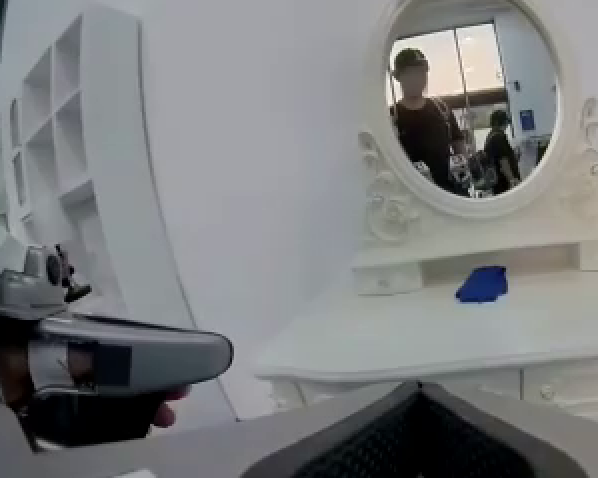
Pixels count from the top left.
is point <559, 225> behind point <193, 401> depth-wise
A. Yes B. No
B
Looking at this photo, would you say point <151, 205> is nearer to the camera than point <323, 109>?
A. No B. Yes
A
Where along the depth axis is point <397, 271>, counting from the camera?
A. 18.0 centimetres B. 34.5 centimetres C. 66.4 centimetres D. 9.4 centimetres
C
Find the depth of point <291, 381>.
A. 53.7 centimetres B. 7.7 centimetres C. 14.7 centimetres D. 28.1 centimetres
A
How far would I have to move to get from point <559, 225> to point <323, 109> in a straight line?
A. 45.6 centimetres B. 69.0 centimetres
B
what is distance of point <399, 165> to the camera
A. 111.5 centimetres B. 69.7 centimetres C. 178.3 centimetres D. 285.1 centimetres
B
